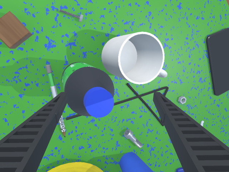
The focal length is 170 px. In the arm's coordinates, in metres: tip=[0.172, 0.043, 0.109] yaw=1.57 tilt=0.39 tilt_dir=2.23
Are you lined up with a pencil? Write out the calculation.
Pencil: at (54, 94)
Where the gripper would land: (106, 92)
Offset right in the picture ~ -0.052 m
Offset up in the picture ~ -0.036 m
Picture right, in the arm's axes = (cos(yaw), sin(yaw)) = (cos(1.57), sin(1.57)) = (0.001, 1.000)
Picture up, in the arm's axes = (-sin(yaw), cos(yaw)) = (-1.000, 0.001)
Move = offset right * picture right + offset up * picture up = -0.052 * (0.001, 1.000) + (-0.036) * (-1.000, 0.001) = (0.036, -0.052) m
Goal = tip + move = (0.172, 0.043) + (0.036, -0.052) = (0.208, -0.009) m
Distance to move = sqrt(0.036**2 + (-0.052)**2) = 0.063 m
Lined up (within 0.02 m)? 0.063 >= 0.02, so no
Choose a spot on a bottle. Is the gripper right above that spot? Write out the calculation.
Bottle: at (88, 89)
Where the gripper would land: (106, 92)
Offset right in the picture ~ -0.014 m
Offset up in the picture ~ 0.000 m
Picture right, in the arm's axes = (cos(yaw), sin(yaw)) = (cos(1.57), sin(1.57)) = (0.001, 1.000)
Picture up, in the arm's axes = (-sin(yaw), cos(yaw)) = (-1.000, 0.001)
Move = offset right * picture right + offset up * picture up = -0.014 * (0.001, 1.000) + 0.000 * (-1.000, 0.001) = (0.000, -0.014) m
Goal = tip + move = (0.172, 0.043) + (0.000, -0.014) = (0.172, 0.029) m
Distance to move = sqrt(0.000**2 + (-0.014)**2) = 0.014 m
Lined up (within 0.02 m)? 0.014 < 0.02, so yes
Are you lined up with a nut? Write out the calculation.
Nut: at (183, 100)
Where the gripper would land: (106, 92)
Offset right in the picture ~ 0.240 m
Offset up in the picture ~ -0.078 m
Picture right, in the arm's axes = (cos(yaw), sin(yaw)) = (cos(1.57), sin(1.57)) = (0.001, 1.000)
Picture up, in the arm's axes = (-sin(yaw), cos(yaw)) = (-1.000, 0.001)
Move = offset right * picture right + offset up * picture up = 0.240 * (0.001, 1.000) + (-0.078) * (-1.000, 0.001) = (0.078, 0.240) m
Goal = tip + move = (0.172, 0.043) + (0.078, 0.240) = (0.250, 0.283) m
Distance to move = sqrt(0.078**2 + 0.240**2) = 0.252 m
Lined up (within 0.02 m)? 0.252 >= 0.02, so no
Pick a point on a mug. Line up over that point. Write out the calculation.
Mug: at (135, 57)
Where the gripper would land: (106, 92)
Offset right in the picture ~ 0.107 m
Offset up in the picture ~ 0.027 m
Picture right, in the arm's axes = (cos(yaw), sin(yaw)) = (cos(1.57), sin(1.57)) = (0.001, 1.000)
Picture up, in the arm's axes = (-sin(yaw), cos(yaw)) = (-1.000, 0.001)
Move = offset right * picture right + offset up * picture up = 0.107 * (0.001, 1.000) + 0.027 * (-1.000, 0.001) = (-0.027, 0.107) m
Goal = tip + move = (0.172, 0.043) + (-0.027, 0.107) = (0.145, 0.150) m
Distance to move = sqrt((-0.027)**2 + 0.107**2) = 0.110 m
Already lined up (within 0.02 m)? 0.110 >= 0.02, so no
